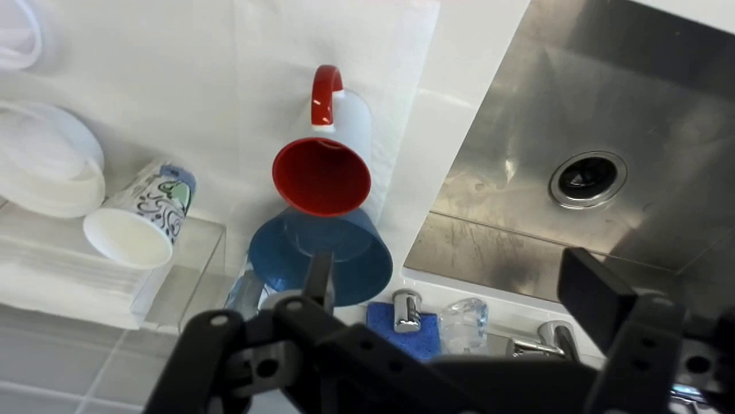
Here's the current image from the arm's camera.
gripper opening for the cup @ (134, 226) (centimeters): 8
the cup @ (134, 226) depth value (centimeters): 43
